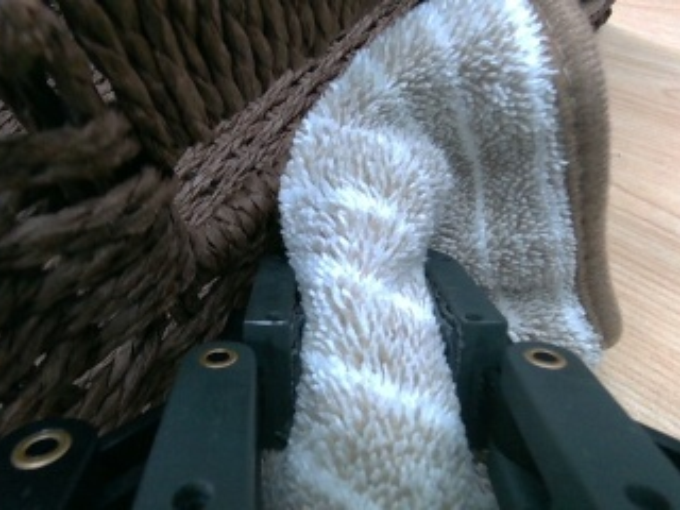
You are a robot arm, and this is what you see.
Depth reading at point x=366, y=196? Answer: 9.0 cm
Estimate, in the real 3D scene, the distance from point x=436, y=411 to the white terry towel at x=377, y=319. Answer NOT_FOUND if you can't see it. Answer: 1.8 cm
